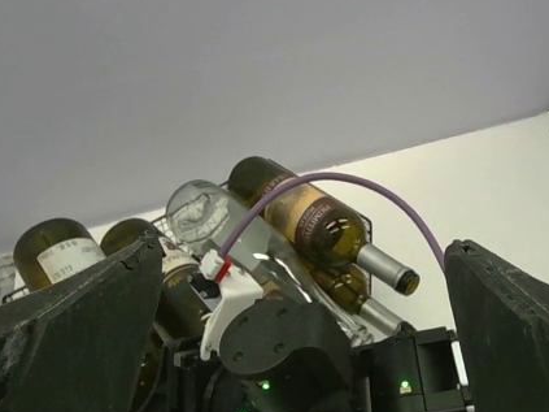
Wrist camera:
- Report the depth value at point 38,152. A rough figure will do. Reply in plain English.
- Roughly 0.80m.
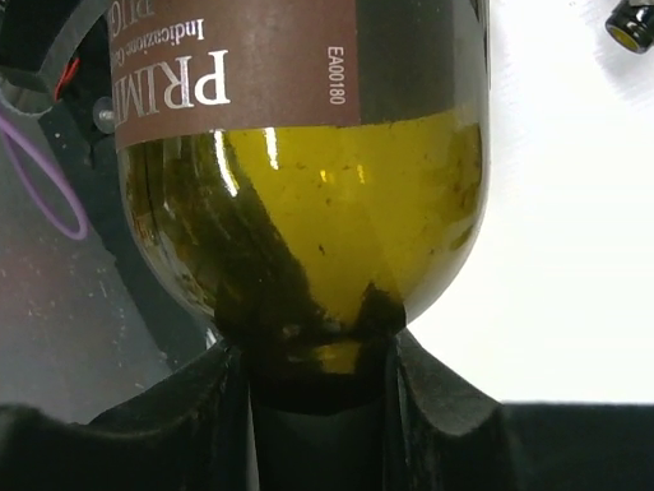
- Report the depth value at point 496,392. A rough figure will do. Reply in plain English.
- Roughly 0.37m.
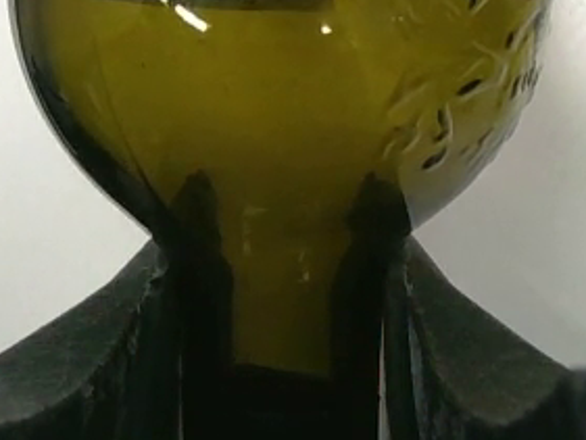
- Report the depth value at point 161,140. A rough figure will do. Reply in plain English.
- Roughly 0.10m.
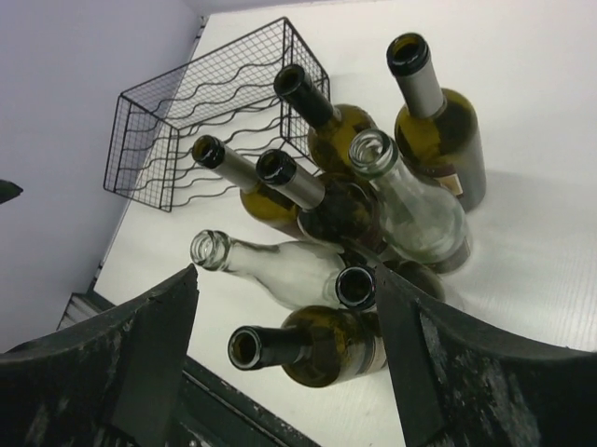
- Report the depth value at point 137,412. A rough figure will do. Reply in plain English.
- Roughly 0.09m.
